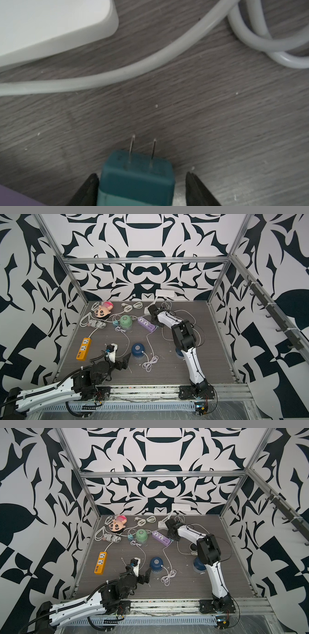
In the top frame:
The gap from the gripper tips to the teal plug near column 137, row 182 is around 2 centimeters.
